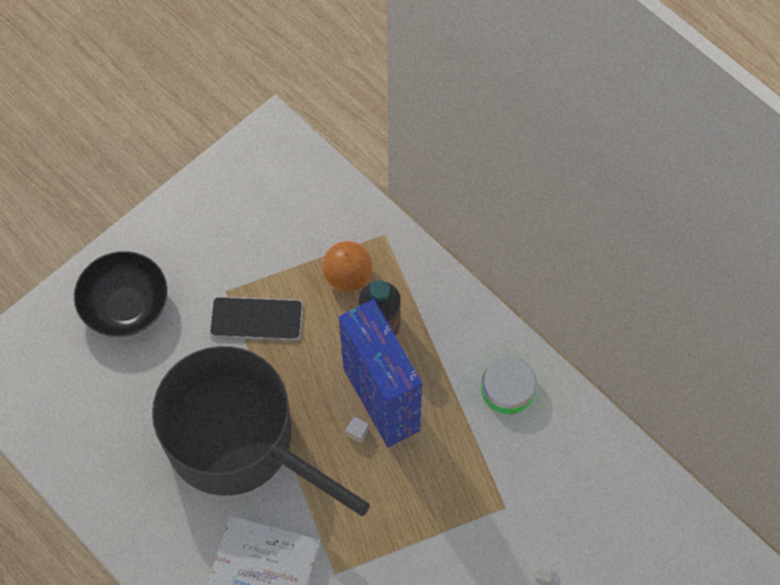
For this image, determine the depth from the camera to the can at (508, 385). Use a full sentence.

From the lens, the can at (508, 385) is about 2.28 m away.

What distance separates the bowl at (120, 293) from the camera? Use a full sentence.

The camera sees the bowl at (120, 293) at a depth of 2.38 m.

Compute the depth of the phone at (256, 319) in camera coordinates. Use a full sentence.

The picture puts the phone at (256, 319) at a depth of 2.35 m.

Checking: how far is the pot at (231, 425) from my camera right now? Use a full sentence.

The camera is separated from the pot at (231, 425) by 2.29 m.

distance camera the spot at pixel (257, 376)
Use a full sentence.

The z-distance from the camera to the spot at pixel (257, 376) is 2.29 m.

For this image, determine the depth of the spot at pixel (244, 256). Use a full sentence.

By my estimate, the spot at pixel (244, 256) is 2.41 m from the camera.

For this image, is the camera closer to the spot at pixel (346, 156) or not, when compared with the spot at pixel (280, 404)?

Nope

